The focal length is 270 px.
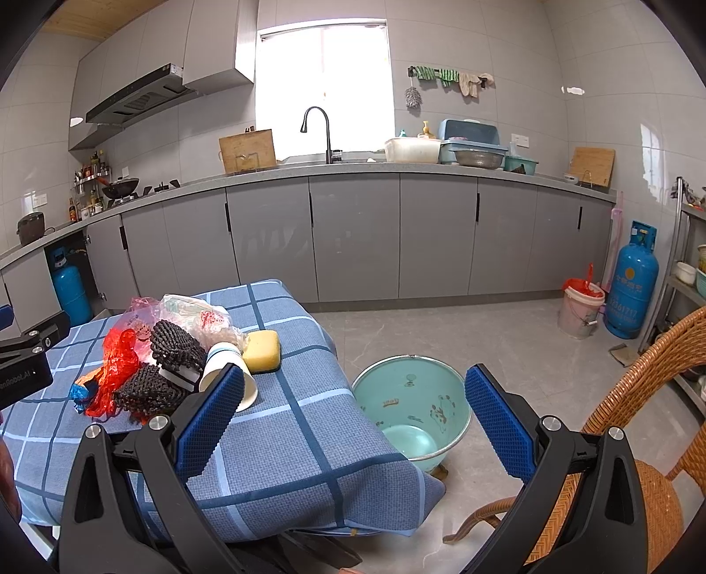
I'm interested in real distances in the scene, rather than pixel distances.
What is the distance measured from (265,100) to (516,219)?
5.702ft

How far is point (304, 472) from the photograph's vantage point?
217mm

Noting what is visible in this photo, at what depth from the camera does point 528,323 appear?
4.147 feet

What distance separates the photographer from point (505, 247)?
1318mm

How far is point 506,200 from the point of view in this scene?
3.960ft

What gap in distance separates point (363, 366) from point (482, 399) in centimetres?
103.5

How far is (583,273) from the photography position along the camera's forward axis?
1.381 m

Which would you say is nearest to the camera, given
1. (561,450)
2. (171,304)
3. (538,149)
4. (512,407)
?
(561,450)

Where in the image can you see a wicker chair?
(624, 394)

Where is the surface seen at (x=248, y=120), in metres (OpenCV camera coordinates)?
(-0.712, -1.152, 1.491)

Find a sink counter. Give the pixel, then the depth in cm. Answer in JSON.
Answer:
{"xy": [354, 168], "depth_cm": 114.3}

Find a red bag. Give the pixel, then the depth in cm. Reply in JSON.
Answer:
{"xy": [577, 285], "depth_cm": 108.9}

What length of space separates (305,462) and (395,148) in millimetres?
1278

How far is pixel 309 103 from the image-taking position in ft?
4.884

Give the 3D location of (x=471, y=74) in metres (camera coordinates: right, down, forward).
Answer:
(0.817, -1.498, 1.314)

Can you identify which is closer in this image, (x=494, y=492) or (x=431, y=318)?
(x=494, y=492)

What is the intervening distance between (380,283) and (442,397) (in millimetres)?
930

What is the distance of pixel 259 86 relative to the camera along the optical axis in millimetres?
1399

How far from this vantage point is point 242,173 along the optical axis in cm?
141.0

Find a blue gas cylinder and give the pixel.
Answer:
(631, 283)

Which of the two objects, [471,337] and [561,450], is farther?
[471,337]

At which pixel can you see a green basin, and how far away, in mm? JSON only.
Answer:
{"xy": [410, 411], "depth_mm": 563}
